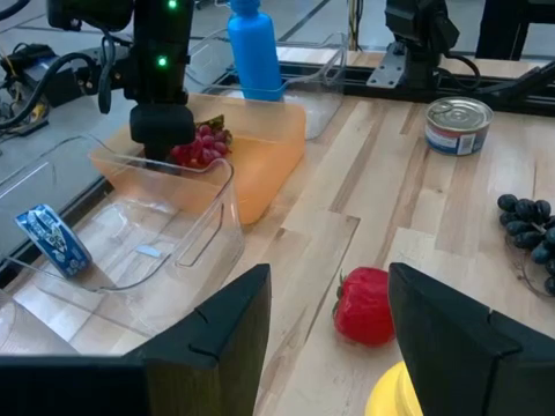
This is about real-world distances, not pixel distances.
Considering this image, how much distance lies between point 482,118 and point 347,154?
18.5 cm

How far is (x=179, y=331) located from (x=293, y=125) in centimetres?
45.5

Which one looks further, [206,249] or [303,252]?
[303,252]

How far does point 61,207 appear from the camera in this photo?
0.510 m

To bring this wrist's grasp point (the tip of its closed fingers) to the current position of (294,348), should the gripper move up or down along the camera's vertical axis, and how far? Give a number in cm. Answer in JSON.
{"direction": "down", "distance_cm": 10.9}

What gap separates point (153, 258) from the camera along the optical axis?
17.82 inches

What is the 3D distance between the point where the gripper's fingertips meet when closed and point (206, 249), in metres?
0.280

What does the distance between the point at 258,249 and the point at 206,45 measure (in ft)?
1.401

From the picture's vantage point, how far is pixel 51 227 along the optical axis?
0.397 metres

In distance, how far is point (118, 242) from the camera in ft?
1.581

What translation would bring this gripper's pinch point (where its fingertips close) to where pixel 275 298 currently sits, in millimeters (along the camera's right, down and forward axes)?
(-18, 73, 276)

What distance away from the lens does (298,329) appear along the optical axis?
0.355 m

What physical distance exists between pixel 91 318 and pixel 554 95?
0.698 meters

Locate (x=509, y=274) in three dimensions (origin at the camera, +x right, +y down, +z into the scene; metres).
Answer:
(0.231, 0.066, 0.358)

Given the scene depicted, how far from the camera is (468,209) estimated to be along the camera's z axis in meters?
0.428

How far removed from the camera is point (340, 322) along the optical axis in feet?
1.031

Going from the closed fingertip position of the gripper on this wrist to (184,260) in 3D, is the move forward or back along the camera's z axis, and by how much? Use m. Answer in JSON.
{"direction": "forward", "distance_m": 0.224}

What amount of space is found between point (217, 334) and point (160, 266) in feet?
0.829

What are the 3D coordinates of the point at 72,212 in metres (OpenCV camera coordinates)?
(-0.276, 0.006, 0.518)

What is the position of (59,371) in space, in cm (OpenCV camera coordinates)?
(-2.0, 1.5, 3.6)

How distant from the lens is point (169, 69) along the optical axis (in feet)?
1.322

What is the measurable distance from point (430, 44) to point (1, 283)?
2.166ft

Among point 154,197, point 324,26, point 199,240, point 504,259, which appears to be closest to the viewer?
point 199,240

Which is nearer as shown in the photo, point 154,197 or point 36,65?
point 154,197

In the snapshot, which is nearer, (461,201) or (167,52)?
(167,52)

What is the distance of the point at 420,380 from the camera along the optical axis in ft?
0.275

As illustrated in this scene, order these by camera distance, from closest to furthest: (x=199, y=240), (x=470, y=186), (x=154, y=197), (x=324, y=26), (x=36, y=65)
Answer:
(x=199, y=240)
(x=470, y=186)
(x=154, y=197)
(x=36, y=65)
(x=324, y=26)
